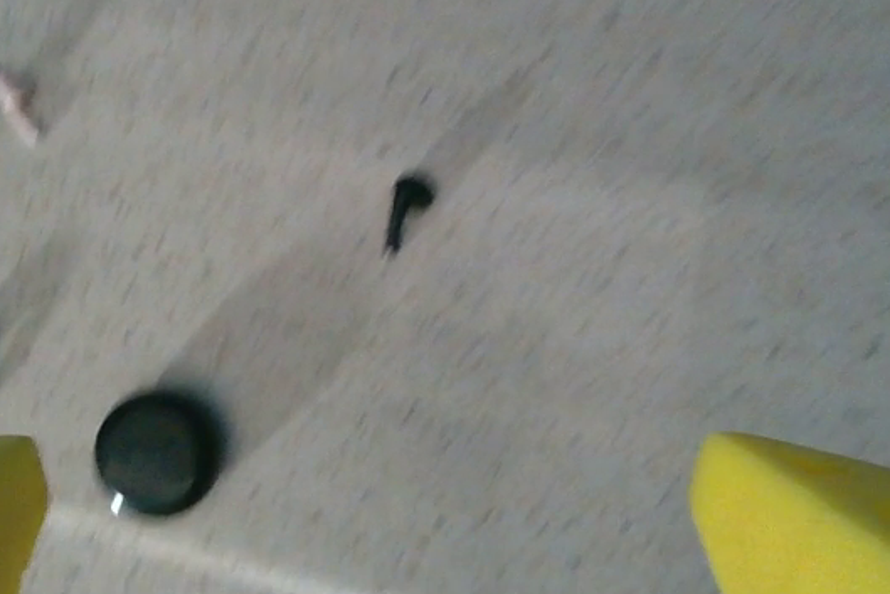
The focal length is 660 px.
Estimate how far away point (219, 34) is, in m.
0.279
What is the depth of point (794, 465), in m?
0.077
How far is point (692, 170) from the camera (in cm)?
24.8
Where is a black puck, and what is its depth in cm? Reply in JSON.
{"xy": [160, 438], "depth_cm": 25.2}
